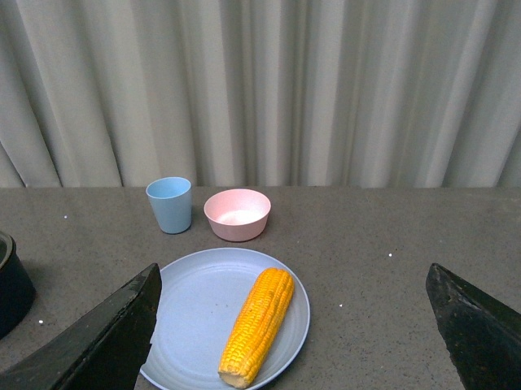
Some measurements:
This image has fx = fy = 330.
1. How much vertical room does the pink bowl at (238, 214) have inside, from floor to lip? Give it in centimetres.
4
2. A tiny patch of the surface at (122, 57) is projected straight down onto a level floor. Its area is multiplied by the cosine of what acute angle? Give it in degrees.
88
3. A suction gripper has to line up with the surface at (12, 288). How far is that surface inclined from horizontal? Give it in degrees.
86
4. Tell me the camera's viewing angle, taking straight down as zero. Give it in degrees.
60
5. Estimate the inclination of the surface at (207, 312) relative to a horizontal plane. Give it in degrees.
2
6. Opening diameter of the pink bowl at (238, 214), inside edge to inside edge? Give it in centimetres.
11
